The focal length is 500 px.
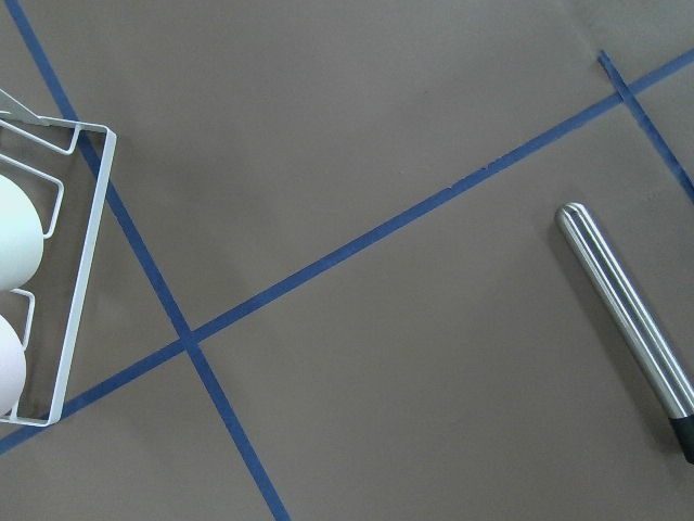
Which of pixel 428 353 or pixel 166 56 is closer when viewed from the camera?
pixel 428 353

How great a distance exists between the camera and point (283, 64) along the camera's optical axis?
0.411 metres

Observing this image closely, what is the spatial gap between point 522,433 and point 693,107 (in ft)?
0.978

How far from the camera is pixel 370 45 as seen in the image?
0.414 meters

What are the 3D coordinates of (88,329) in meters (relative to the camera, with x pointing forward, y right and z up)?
(0.382, -0.196, -0.050)

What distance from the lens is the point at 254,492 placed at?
368 millimetres

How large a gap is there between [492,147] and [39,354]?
0.383 m

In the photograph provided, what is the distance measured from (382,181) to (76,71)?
0.865ft

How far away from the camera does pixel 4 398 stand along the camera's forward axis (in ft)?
0.944

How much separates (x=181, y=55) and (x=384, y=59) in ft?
0.542

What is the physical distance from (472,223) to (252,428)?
0.751 ft

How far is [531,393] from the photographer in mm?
379

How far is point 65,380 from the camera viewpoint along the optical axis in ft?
1.227

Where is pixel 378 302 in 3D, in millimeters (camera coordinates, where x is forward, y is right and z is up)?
(387, 24, -30)

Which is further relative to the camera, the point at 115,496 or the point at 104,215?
the point at 104,215

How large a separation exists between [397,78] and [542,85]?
0.119m

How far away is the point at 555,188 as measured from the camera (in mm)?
400

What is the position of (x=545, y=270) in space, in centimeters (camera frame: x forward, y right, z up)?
(39.1, 15.4, -0.6)

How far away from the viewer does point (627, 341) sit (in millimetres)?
377

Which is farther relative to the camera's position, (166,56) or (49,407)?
(166,56)

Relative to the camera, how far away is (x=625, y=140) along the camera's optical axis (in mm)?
406
